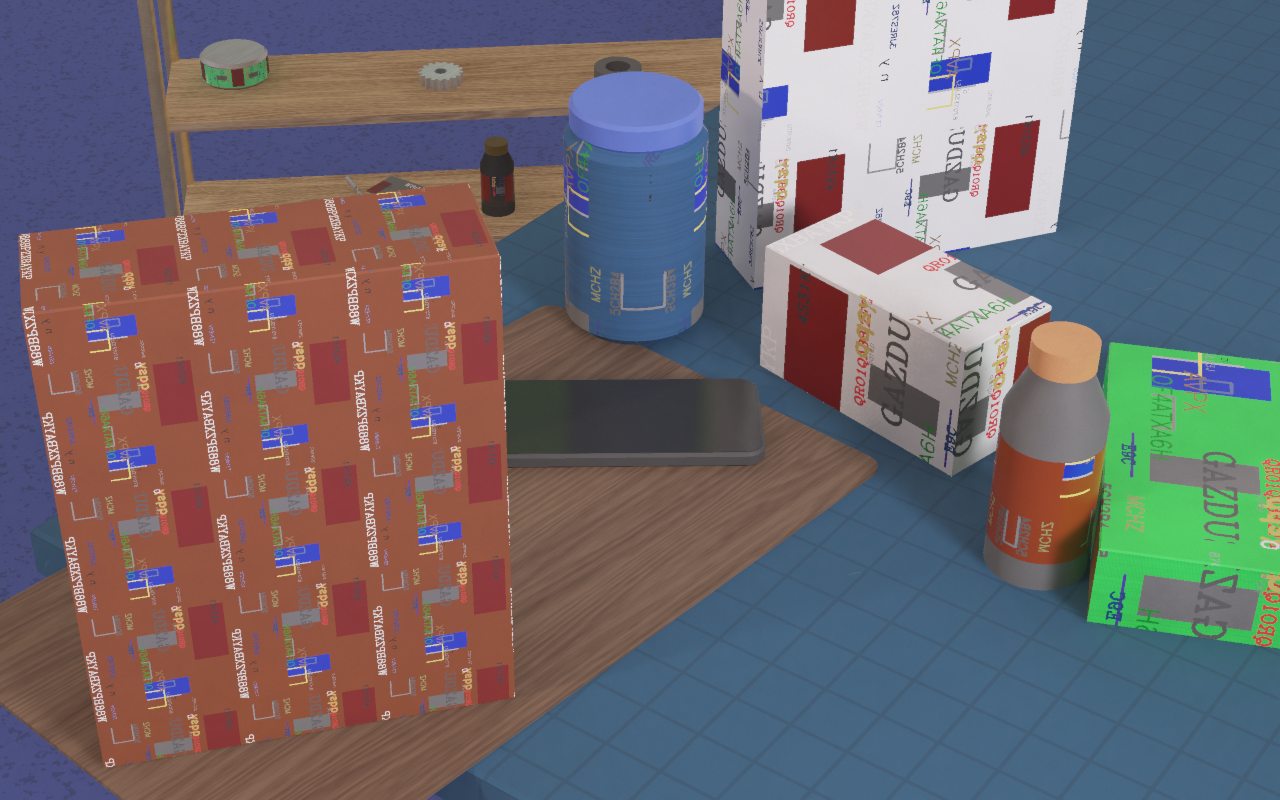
How far off is the jar seen at 635,207 from whoever took this picture, in metres? Digits only.
=> 1.058
How far off is pixel 10,302 from whoever took this picture, in metres? Digits only.
=> 2.880
How far off is pixel 518,292 from whoever took this picture, in metres? Digits only.
=> 1.159
How far off is the phone seen at 633,423 from whoever took this picture, in metres? Digits only.
=> 1.034
How far off is the box seen at 277,464 from whoever took this picture, in metres? Digits only.
=> 0.781
